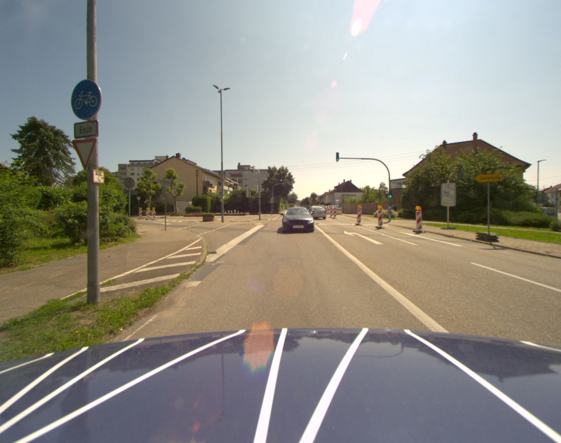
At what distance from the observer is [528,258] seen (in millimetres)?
7850

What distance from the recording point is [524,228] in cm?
1841

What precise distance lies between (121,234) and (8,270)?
270 inches

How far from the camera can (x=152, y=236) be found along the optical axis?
1356 centimetres

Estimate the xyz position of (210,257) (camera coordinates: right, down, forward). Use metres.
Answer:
(-2.46, 1.26, 8.53)

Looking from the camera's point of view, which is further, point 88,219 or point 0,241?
point 88,219

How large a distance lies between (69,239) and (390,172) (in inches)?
932

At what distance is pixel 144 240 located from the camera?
12061mm

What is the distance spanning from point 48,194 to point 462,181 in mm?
35627

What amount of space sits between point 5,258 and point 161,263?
3.44m

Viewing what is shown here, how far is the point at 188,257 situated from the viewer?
27.3 feet

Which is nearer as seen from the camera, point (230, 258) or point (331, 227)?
point (230, 258)

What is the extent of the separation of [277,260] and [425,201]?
26520 mm

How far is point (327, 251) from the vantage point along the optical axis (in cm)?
871

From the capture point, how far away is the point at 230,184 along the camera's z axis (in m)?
75.9

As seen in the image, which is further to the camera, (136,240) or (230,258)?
(136,240)

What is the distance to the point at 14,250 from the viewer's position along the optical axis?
20.9ft

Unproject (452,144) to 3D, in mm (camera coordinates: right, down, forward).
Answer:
(27494, -12343, 37063)

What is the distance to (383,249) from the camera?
8.96 meters

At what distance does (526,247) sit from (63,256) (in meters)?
17.1

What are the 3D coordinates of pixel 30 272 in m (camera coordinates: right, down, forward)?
(-6.59, 1.33, 6.50)

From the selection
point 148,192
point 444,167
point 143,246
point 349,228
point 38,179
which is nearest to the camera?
point 143,246

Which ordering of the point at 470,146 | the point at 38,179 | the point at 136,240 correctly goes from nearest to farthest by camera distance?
the point at 136,240 → the point at 38,179 → the point at 470,146
